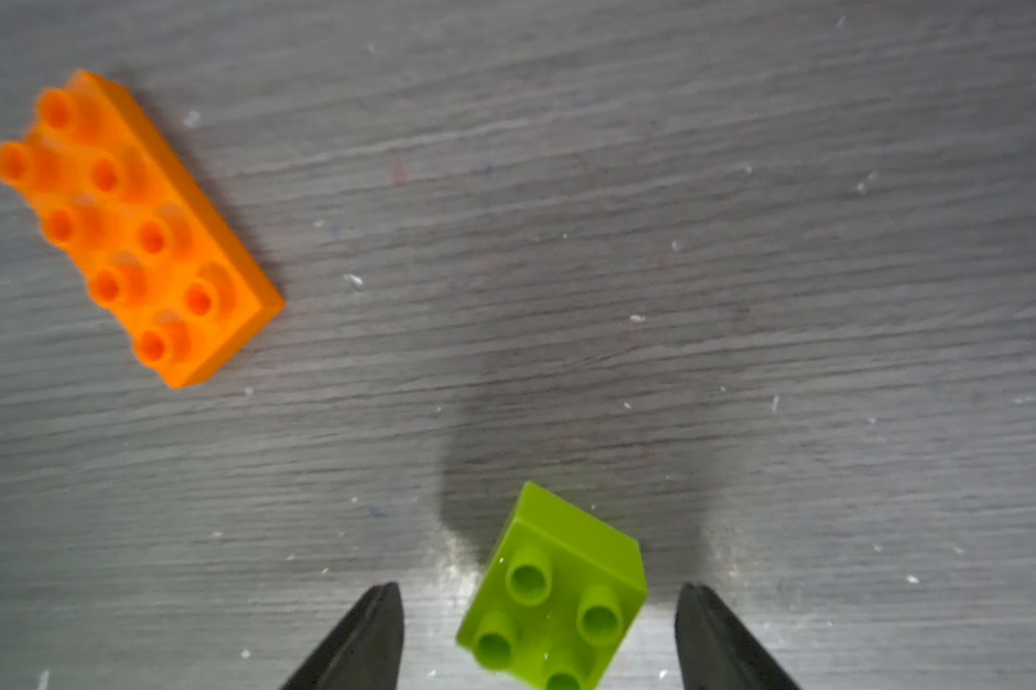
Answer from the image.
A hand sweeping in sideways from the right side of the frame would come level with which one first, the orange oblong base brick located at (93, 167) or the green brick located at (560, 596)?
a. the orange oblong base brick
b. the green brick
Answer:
b
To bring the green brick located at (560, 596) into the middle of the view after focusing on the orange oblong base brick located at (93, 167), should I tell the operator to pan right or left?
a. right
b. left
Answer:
a
